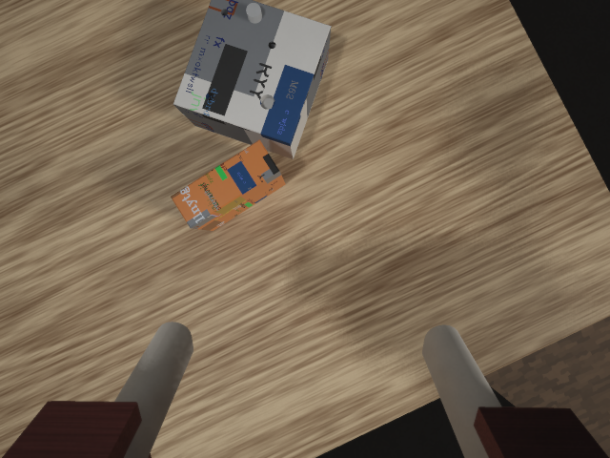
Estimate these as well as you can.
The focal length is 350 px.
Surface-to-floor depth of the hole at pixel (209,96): 0.5 centimeters
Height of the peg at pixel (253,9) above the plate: 0.6 centimeters
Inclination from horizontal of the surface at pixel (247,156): 0°
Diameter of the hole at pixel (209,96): 0.5 centimeters
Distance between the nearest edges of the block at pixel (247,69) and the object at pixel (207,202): 0.5 centimeters
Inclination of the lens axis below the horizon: 88°
